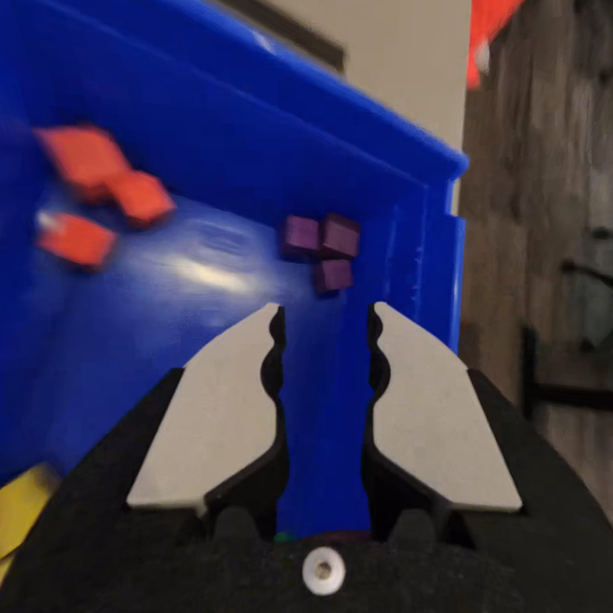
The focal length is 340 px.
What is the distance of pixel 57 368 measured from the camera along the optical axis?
0.625 ft

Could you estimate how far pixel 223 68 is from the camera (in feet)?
0.519

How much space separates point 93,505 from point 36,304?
16.8 cm

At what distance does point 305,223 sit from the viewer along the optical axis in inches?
9.30

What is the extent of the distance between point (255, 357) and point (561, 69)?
2.453 metres

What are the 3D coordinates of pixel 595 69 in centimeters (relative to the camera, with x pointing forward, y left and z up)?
(191.3, -160.6, 129.5)

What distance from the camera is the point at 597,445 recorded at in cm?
152.9

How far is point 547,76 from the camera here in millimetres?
1717

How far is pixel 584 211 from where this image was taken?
1.722m

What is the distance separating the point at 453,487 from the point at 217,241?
0.678 feet

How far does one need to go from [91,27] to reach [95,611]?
188 mm

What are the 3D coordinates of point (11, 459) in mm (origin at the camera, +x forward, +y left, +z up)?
(177, 147, -78)

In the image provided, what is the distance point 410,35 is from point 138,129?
0.274 m

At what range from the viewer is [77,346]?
0.641ft

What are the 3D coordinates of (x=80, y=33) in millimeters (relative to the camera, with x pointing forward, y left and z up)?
(151, 88, 106)

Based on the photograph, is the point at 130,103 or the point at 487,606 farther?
the point at 130,103

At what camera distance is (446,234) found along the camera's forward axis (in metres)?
0.189

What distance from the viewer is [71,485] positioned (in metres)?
0.064

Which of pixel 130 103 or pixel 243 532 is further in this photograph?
pixel 130 103

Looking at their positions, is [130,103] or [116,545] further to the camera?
[130,103]

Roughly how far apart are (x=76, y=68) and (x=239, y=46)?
0.247ft
